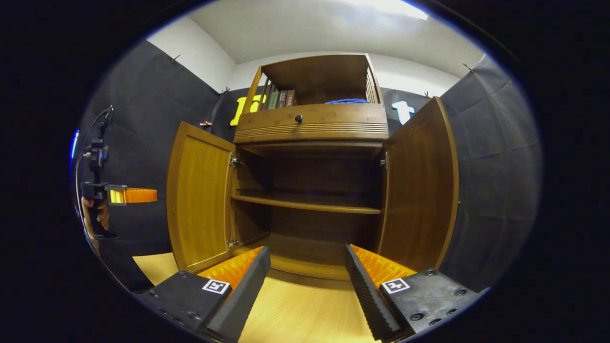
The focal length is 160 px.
- the surface at (192, 270) distance from viewpoint (mm): 293
- the surface at (259, 149) z-depth (mm): 592
- the surface at (258, 221) depth estimate (mm): 741
- farther from lens, the surface at (375, 195) or the surface at (256, 116): surface at (375, 195)
- the surface at (375, 195) to the surface at (258, 221) dist (mm): 615
- camera-to-surface at (270, 180) distance (mm): 850
- viewer distance to the surface at (286, 83) (mm): 845
